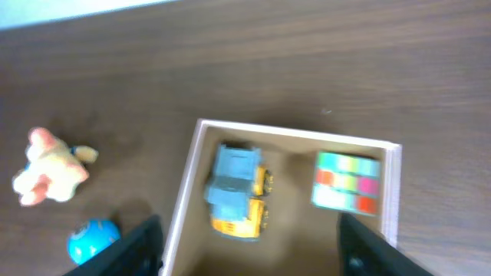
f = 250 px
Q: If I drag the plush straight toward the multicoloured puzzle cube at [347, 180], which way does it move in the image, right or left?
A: Right.
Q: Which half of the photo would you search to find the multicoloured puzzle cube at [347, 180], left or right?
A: Right.
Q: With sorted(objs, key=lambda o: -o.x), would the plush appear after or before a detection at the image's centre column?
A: After.
